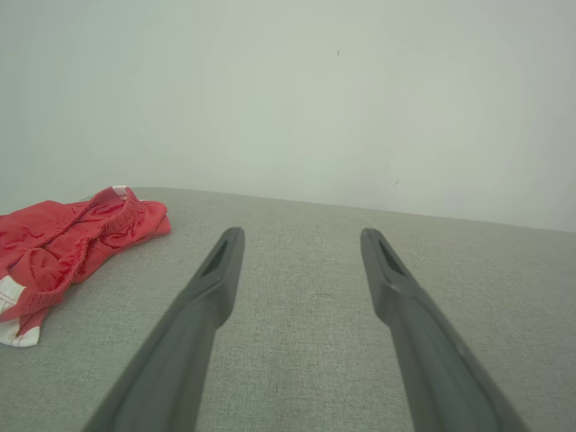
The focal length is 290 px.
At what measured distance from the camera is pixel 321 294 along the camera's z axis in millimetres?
279

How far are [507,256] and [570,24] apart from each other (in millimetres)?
522

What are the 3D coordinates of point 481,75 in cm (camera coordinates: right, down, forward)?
(39.4, -28.5, 58.0)

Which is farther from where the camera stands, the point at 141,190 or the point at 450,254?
the point at 141,190

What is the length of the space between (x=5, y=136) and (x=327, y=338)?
32.51 inches

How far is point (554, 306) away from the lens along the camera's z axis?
0.972 feet

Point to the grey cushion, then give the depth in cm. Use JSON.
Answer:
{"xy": [296, 360], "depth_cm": 21.9}

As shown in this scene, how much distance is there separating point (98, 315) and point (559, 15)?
884 mm

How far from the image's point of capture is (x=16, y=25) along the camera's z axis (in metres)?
0.55

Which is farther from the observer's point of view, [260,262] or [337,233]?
[337,233]

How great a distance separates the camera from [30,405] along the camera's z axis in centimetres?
17.8

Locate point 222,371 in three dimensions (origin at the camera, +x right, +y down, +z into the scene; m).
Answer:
(-0.047, 0.115, 0.208)

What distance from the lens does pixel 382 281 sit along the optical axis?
0.268 feet

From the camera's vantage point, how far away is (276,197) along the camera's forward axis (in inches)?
27.03

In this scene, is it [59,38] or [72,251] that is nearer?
[72,251]

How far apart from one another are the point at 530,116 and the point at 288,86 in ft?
1.72

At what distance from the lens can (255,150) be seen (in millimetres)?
645

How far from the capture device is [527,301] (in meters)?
0.30
